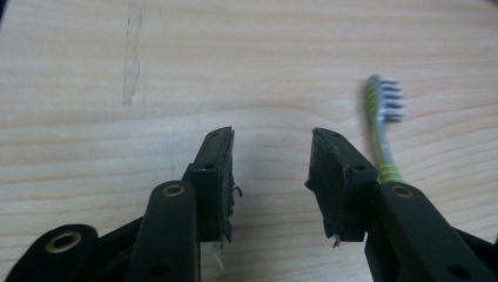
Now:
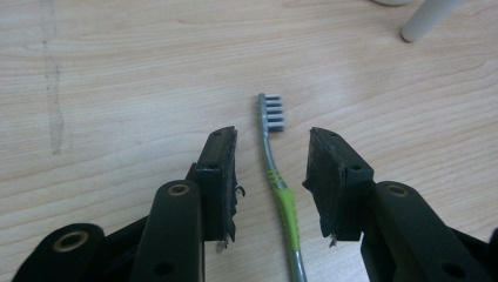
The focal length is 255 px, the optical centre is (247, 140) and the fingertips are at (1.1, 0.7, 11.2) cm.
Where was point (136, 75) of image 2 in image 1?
[226, 36]
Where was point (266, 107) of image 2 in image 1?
[382, 91]
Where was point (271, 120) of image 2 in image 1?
[389, 106]
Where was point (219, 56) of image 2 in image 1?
[320, 32]
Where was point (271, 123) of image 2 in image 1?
[388, 110]
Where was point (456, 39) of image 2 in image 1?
out of view
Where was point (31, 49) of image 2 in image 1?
out of view
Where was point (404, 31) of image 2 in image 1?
out of view
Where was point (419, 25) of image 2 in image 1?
out of view
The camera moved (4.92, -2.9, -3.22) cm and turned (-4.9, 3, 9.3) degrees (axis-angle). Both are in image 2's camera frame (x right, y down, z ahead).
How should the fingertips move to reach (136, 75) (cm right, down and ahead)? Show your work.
In image 1: (226, 36)
Lens distortion: small
Corrected for the turn = (226, 36) rotated by (4.9, -3, -9.3) degrees = (192, 15)
Shift in y = 15 - 75 = -60 px
Pixels from centre = 15 - 140 = -125 px
Depth = (focal length × move down - pixels from centre × move ahead) / shift = (255 × (-2.9) - (-125) × (-3.22)) / (-60) = (-739.5 - 402.5) / (-60) = -1142 / (-60) = 19.0 cm
Right of the camera = (x - centre x) × depth / focal length = (136 - 247) × 19.0 / 255 = -8.3 cm
Down from the camera = (y - centre y) × depth / focal length = (75 - 140) × 19.0 / 255 = -4.8 cm
From the fingertips = (right, down, depth) - fingertips = (-8.3, -4.8, 19.0) - (1.1, 0.7, 11.2) = (-9.4, -5.5, 7.8) cm
Would the fingertips close on that exact spot? no
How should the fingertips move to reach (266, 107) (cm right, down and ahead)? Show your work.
In image 1: (382, 91)
Lens distortion: small
Corrected for the turn = (382, 91) rotated by (4.9, -3, -9.3) degrees = (357, 49)
Shift in x = 357 - 266 = 91 px
Pixels from centre = 357 - 247 = 110 px
Depth = (focal length × move right - pixels from centre × move ahead) / shift = (255 × 4.92 - 110 × (-3.22)) / 91 = (1254.6 - (-354.2)) / 91 = 1608.8 / 91 = 17.7 cm
Right of the camera = (x - centre x) × depth / focal length = (266 - 247) × 17.7 / 255 = 1.3 cm
Down from the camera = (y - centre y) × depth / focal length = (107 - 140) × 17.7 / 255 = -2.3 cm
From the fingertips = (right, down, depth) - fingertips = (1.3, -2.3, 17.7) - (1.1, 0.7, 11.2) = (0.2, -3.0, 6.5) cm
Would the fingertips close on that exact spot? no
